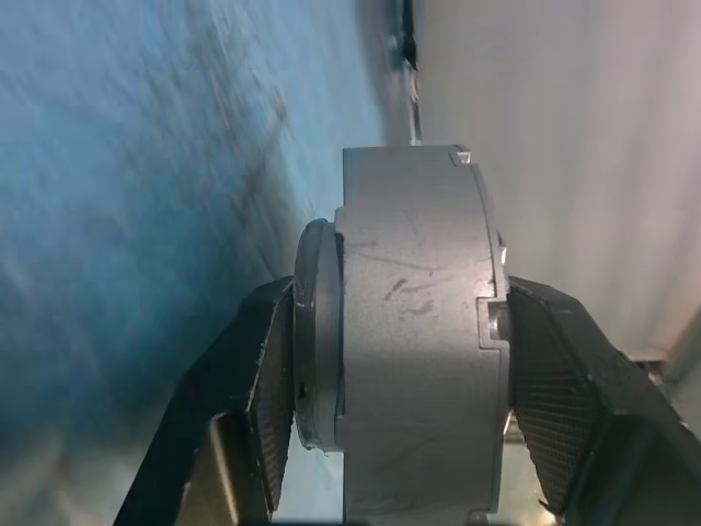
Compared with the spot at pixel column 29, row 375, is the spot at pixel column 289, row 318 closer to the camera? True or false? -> false
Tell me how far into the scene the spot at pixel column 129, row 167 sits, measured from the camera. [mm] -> 86
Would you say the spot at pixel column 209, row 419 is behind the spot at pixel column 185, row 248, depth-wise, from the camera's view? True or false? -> false
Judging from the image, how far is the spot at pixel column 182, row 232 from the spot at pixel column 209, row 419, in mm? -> 53
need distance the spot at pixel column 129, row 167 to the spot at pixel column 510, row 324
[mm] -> 83
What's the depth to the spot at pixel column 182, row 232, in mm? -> 100
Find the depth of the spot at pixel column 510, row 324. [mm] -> 87
